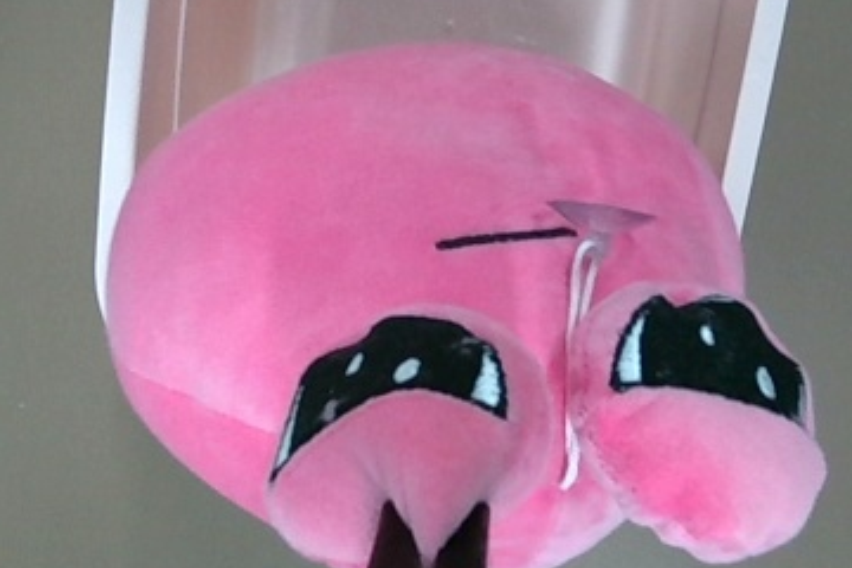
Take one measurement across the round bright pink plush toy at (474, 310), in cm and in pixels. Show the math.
True span ≈ 15.6 cm
Opposite edges: (112, 343), (741, 287)
Span in pixels = √((741 − 112)² + (343 − 287)²) = 631 px
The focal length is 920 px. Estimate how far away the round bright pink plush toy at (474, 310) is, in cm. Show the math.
Depth = focal length × true span ÷ span in pixels = 920 × 15.6 ÷ 631 = 22.7 cm
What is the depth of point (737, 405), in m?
0.171
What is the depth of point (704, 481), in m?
0.166
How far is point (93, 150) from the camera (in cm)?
46.0
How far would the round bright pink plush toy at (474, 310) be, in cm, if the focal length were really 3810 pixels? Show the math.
Depth = focal length × true span ÷ span in pixels = 3810 × 15.6 ÷ 631 = 94.2 cm
